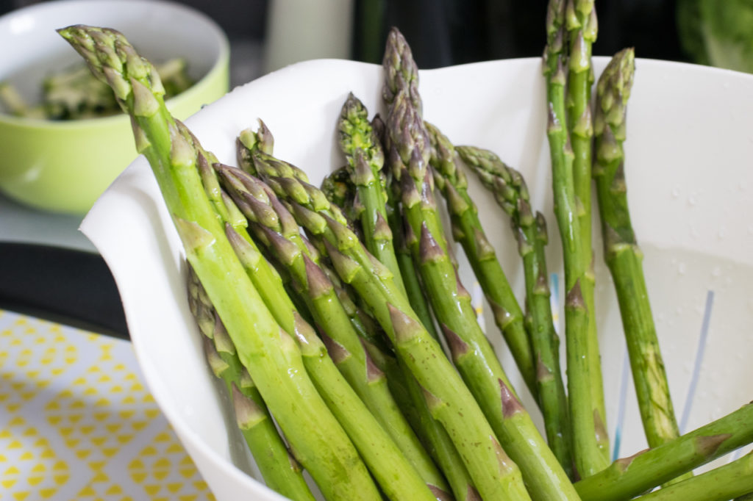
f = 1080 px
Does the green asparagus spear at (629, 253) sit beyond the 20 centimetres mark from the camera? (yes/no) Yes.
Which is farther out, the spot at (564, 39) or the spot at (143, 226)? The spot at (564, 39).
From where this photo was taken, how far away is the spot at (240, 214) (centimetres)? 33.3 centimetres.
What's the as-the-crow-flies distance from the spot at (132, 272) to the green asparagus spear at (629, 253) (centimetres)? 19.5 centimetres.
